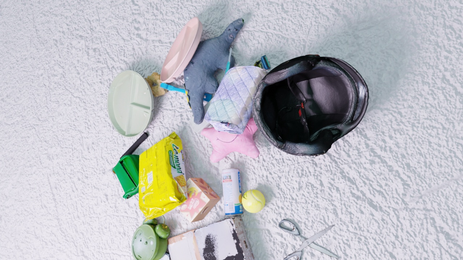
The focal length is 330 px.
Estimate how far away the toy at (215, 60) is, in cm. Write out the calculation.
Opposite edges: (240, 18), (197, 124)
Real span across the line of sight ~ 35.6 cm
Apparent span = sqrt((240 - 197)**2 + (124 - 18)**2) = 114 px
Depth = focal length * real span / apparent span = 330 * 35.6 / 114 = 103.1 cm
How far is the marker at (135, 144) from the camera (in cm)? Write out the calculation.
Opposite edges: (145, 132), (120, 158)
Real span across the line of sight ~ 12.5 cm
Apparent span = sqrt((145 - 120)**2 + (158 - 132)**2) = 36 px
Depth = focal length * real span / apparent span = 330 * 12.5 / 36 = 114.6 cm
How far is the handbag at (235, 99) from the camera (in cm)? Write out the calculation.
Opposite edges: (246, 66), (223, 132)
Real span across the line of sight ~ 19.7 cm
Apparent span = sqrt((246 - 223)**2 + (132 - 66)**2) = 70 px
Depth = focal length * real span / apparent span = 330 * 19.7 / 70 = 92.9 cm
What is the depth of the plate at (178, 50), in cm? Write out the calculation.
Opposite edges: (197, 17), (164, 83)
Real span across the line of sight ~ 23.0 cm
Apparent span = sqrt((197 - 164)**2 + (83 - 17)**2) = 74 px
Depth = focal length * real span / apparent span = 330 * 23.0 / 74 = 102.6 cm
